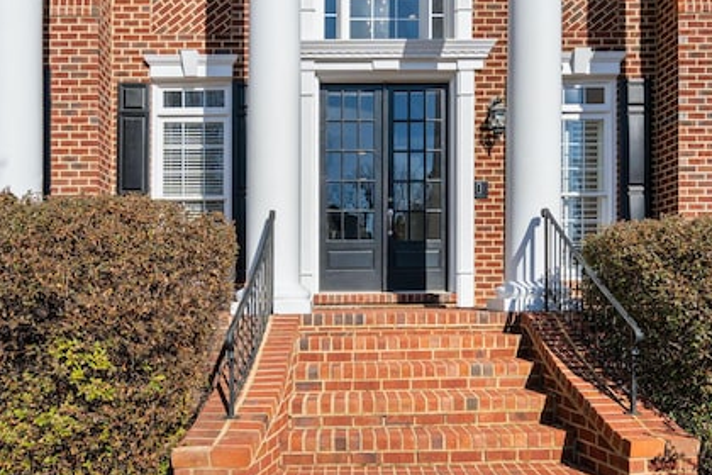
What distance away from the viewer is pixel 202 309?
14.0ft

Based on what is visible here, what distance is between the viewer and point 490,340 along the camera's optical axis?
5.40 m

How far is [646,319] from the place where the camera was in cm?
439

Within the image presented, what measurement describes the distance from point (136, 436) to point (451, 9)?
555 cm

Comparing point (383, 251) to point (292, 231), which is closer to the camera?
point (292, 231)

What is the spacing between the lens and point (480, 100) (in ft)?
24.3

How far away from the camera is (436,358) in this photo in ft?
17.4

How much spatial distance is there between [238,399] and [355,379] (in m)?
1.00

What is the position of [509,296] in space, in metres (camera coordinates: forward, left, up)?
(5.78, -1.30, -0.50)

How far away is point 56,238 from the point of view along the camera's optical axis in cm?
407

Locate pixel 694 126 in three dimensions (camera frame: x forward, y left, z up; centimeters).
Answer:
(686, -346, 114)

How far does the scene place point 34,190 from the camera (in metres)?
6.55

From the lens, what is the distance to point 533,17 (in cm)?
591

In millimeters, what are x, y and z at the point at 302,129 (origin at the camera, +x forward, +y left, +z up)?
(7490, 555, 1142)

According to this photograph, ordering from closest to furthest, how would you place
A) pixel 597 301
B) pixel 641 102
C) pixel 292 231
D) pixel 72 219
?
pixel 72 219 → pixel 597 301 → pixel 292 231 → pixel 641 102

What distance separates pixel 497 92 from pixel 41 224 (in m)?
4.88

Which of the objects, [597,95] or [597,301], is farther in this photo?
[597,95]

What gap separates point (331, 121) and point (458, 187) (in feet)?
5.15

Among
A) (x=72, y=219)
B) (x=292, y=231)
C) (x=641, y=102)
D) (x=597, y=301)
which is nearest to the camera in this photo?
(x=72, y=219)

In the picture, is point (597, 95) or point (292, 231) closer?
point (292, 231)

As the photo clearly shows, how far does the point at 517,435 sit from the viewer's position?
4.39 m

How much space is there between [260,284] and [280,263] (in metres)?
0.61

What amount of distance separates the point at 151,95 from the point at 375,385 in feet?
14.3
